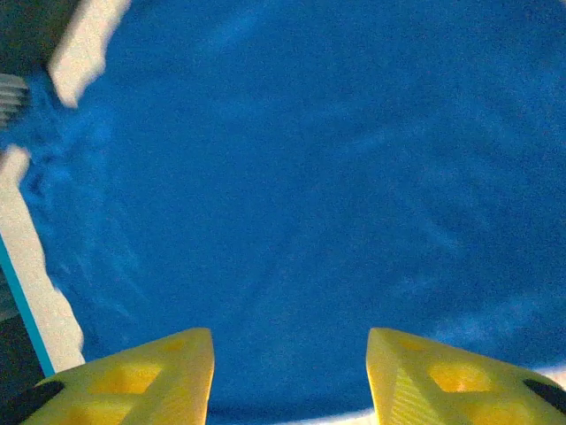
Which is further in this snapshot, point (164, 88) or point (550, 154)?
point (164, 88)

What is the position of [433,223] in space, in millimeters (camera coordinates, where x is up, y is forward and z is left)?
(-5, 225, -97)

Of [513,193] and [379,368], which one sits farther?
[513,193]

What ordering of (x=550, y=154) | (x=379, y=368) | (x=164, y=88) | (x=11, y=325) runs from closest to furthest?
(x=379, y=368) → (x=550, y=154) → (x=164, y=88) → (x=11, y=325)

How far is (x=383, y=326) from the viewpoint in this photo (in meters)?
0.257

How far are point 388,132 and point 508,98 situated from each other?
69 millimetres

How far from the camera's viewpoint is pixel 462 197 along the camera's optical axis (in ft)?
0.697

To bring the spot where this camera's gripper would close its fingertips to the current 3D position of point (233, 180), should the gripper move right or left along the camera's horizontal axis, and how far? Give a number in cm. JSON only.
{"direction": "left", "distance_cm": 4.7}

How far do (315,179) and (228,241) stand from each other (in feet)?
0.366

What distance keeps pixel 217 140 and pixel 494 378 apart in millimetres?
286

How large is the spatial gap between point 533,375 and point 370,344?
0.115 feet

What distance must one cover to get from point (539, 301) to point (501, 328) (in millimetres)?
28

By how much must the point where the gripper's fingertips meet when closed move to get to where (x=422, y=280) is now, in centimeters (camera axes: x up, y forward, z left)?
(-0.9, 14.2, -9.3)

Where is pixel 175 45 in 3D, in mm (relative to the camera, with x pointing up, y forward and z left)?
(158, 319, 101)

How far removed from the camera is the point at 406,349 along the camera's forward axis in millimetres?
75

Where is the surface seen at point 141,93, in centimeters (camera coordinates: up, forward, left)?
(12.7, 35.7, 14.8)

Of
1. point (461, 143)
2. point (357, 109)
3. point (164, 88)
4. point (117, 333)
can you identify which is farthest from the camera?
point (117, 333)

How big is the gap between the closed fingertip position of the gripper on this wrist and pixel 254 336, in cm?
25.4

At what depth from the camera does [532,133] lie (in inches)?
7.35

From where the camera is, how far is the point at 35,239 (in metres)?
0.580

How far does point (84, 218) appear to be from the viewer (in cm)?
47.0

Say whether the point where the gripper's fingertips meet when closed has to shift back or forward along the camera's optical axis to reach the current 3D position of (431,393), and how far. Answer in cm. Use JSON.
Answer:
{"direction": "back", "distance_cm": 3.4}

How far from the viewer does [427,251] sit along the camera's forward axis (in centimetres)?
23.0

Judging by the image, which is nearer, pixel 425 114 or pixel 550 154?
pixel 550 154

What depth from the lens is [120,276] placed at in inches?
17.51

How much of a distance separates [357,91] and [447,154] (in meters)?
0.073

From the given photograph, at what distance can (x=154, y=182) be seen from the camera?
14.68 inches
